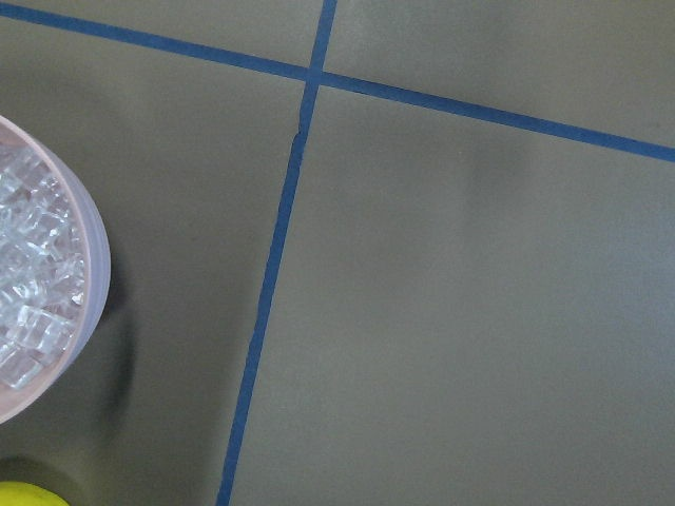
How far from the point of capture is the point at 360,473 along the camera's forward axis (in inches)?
14.95

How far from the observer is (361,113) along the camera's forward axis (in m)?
0.367

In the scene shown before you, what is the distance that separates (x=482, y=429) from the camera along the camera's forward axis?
37.8 cm

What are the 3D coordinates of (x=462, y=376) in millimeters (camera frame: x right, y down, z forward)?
(95, 97, 377)

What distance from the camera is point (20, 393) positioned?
1.013 feet

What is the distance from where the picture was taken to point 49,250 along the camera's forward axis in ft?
1.038

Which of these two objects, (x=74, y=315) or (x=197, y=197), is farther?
(x=197, y=197)

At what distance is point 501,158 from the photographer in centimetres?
36.9

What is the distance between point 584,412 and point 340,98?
30.6 cm

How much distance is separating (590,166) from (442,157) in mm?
112

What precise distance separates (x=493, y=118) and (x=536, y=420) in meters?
0.234

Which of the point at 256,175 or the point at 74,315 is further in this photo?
the point at 256,175

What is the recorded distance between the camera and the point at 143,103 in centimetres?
36.6

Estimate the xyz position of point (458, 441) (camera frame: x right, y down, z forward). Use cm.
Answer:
(9.3, 14.8, 37.9)

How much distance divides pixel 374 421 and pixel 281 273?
5.34 inches

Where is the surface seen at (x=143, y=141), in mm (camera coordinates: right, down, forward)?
(-147, -83, 368)

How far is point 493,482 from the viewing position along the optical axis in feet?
1.246

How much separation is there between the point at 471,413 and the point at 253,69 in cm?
31.1

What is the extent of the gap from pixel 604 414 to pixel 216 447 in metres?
0.302

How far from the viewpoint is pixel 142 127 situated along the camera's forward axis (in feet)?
1.205
